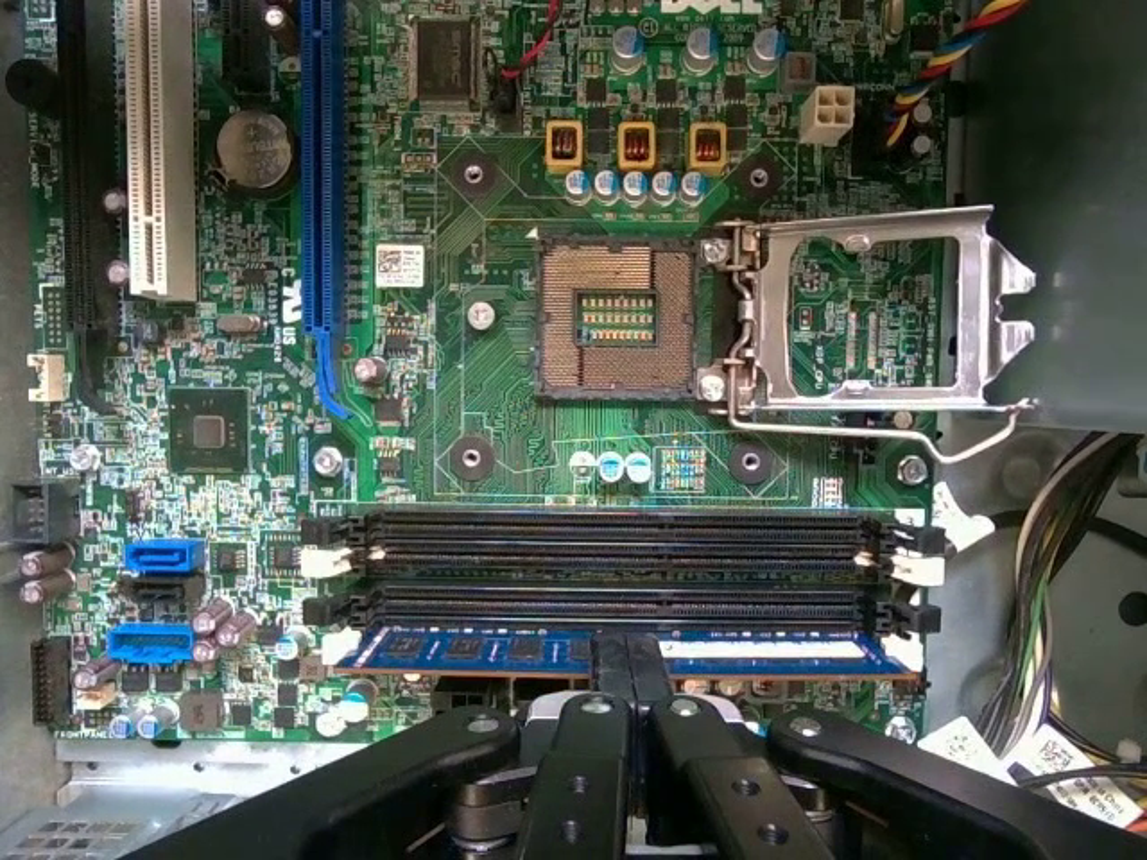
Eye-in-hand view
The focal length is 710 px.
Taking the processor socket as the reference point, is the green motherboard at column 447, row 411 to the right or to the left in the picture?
Left.
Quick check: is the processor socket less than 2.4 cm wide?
No.
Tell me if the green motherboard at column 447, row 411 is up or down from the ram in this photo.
Up.
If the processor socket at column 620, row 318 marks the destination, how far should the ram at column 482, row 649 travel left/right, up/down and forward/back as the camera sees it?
3.5 cm to the right, 8.3 cm up and 1.4 cm forward.
